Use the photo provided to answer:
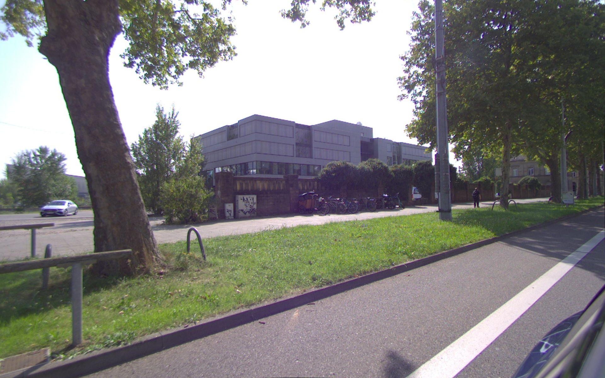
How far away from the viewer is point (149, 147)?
25.6 meters

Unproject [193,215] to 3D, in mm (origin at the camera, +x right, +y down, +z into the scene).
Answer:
(-4938, 1386, 14779)

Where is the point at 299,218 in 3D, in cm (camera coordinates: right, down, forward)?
(6, 158, 1575)

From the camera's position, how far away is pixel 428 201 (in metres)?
31.0

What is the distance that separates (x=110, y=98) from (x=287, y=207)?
1467 cm

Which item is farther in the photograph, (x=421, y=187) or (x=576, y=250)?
(x=421, y=187)

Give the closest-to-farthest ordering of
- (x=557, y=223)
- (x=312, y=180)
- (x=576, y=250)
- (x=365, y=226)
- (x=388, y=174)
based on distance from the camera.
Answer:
(x=576, y=250)
(x=365, y=226)
(x=557, y=223)
(x=312, y=180)
(x=388, y=174)

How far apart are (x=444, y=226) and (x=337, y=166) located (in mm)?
12918

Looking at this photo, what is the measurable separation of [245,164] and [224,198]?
192ft

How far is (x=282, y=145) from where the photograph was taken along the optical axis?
63085 mm

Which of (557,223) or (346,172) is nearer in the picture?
(557,223)

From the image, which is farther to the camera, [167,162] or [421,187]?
[421,187]

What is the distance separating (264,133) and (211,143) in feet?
61.3

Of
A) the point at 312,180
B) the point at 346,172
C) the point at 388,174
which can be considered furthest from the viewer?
the point at 388,174

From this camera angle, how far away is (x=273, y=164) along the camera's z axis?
209 feet

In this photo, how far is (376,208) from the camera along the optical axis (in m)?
20.8

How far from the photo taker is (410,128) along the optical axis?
753 inches

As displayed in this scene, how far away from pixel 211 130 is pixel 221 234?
220 feet

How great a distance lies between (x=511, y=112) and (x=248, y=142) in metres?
49.8

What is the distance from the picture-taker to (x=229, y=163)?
66.1 meters

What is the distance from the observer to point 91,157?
492 centimetres

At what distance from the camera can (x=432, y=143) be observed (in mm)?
20589

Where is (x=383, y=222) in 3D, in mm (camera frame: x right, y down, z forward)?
(3443, 1436, 12687)
